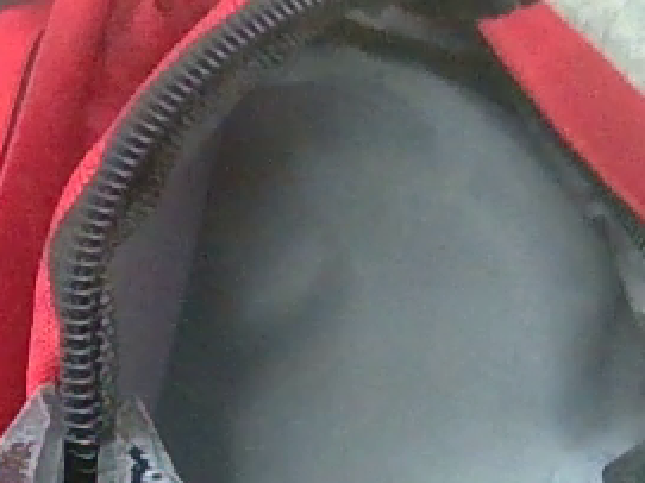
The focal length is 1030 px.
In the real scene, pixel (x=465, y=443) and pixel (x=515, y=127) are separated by 95 millimeters, point to point.
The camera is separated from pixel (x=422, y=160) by 326 millimeters.
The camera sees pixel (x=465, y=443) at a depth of 315 millimeters.
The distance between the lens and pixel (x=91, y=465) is 111 millimeters.
